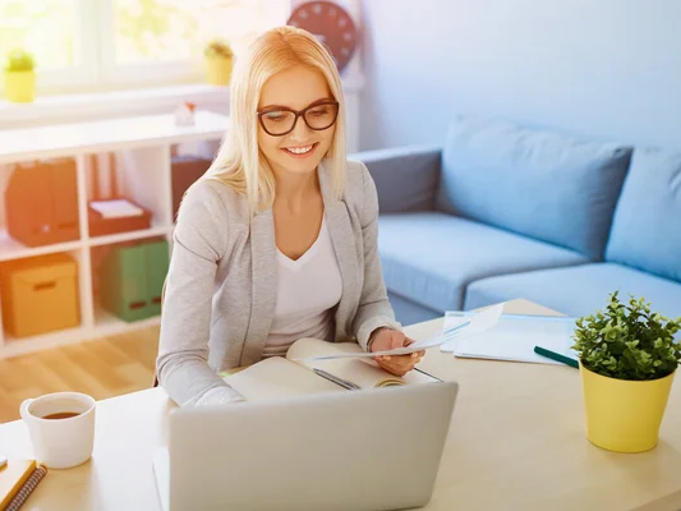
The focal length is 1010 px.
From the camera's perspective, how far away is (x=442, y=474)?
1.42 metres

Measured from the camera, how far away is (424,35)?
14.0 ft

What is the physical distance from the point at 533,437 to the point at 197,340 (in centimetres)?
57

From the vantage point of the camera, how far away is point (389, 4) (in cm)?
441

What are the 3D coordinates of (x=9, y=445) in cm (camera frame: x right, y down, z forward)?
(-48, 28, 145)

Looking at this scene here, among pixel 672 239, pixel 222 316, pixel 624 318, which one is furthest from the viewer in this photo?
pixel 672 239

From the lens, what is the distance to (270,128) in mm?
1755

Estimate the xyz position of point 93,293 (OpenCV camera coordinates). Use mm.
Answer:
(-987, 151, 4016)

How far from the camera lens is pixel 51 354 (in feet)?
11.6

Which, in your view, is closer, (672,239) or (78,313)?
(672,239)

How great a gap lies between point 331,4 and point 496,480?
3.36m

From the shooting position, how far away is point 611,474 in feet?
4.74

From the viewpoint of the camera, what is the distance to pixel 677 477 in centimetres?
144

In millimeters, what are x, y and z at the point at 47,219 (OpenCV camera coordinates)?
(-1036, -129, 3550)

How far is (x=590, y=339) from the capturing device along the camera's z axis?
1.51 m

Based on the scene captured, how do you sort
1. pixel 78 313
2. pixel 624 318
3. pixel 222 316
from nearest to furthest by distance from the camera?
pixel 624 318, pixel 222 316, pixel 78 313

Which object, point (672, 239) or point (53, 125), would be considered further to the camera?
point (53, 125)

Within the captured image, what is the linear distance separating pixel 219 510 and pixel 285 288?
0.68 metres

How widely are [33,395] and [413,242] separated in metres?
1.36

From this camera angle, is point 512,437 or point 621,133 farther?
point 621,133

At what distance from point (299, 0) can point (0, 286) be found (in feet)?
6.09

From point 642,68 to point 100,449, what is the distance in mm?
2600

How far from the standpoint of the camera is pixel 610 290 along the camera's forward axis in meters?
3.01
